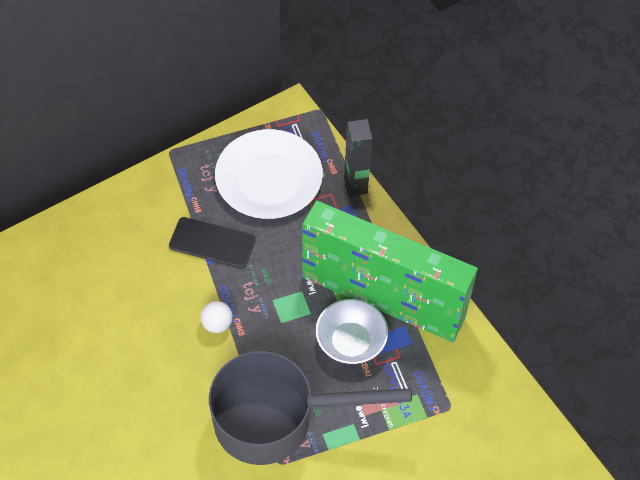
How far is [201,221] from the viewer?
7.630 ft

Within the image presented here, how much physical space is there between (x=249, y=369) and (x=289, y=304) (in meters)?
0.167

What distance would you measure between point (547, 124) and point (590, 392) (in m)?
0.774

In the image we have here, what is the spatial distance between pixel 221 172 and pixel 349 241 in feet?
1.267

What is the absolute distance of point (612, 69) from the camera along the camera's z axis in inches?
133.23

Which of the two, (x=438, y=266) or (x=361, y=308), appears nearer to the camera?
(x=438, y=266)

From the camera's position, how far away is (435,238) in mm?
3098

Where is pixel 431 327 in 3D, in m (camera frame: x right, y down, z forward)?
(0.199, 0.156, 2.202)

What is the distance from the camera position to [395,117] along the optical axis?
328.9 cm

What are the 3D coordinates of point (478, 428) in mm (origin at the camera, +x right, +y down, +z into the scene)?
(273, 325, 2130)

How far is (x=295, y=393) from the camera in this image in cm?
215.3

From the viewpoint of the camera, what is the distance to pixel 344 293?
225.1cm

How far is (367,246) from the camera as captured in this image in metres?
2.092

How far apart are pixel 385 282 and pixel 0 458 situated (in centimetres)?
72.0

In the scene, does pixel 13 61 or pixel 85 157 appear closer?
pixel 13 61

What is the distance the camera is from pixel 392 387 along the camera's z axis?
7.105 feet

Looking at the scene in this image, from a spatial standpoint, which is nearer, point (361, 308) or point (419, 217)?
point (361, 308)
